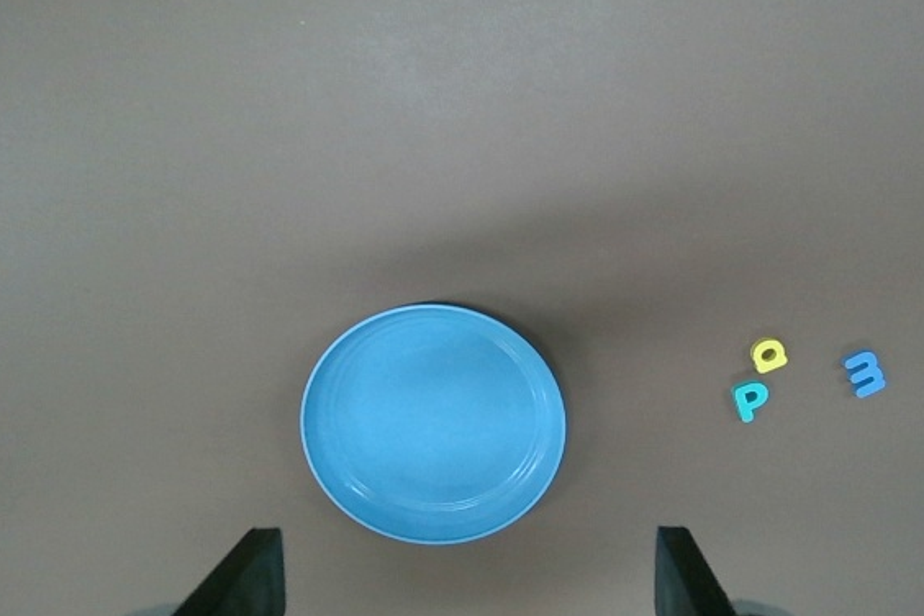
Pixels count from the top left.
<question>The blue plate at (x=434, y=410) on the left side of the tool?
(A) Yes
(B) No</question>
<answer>A</answer>
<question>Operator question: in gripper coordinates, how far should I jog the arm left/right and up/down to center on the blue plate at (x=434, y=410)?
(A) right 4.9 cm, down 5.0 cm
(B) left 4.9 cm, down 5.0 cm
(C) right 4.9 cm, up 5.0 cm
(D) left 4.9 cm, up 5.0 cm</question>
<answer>B</answer>
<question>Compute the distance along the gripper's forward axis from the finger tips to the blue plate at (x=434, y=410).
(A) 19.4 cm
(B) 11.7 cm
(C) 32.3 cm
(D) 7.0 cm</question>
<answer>C</answer>
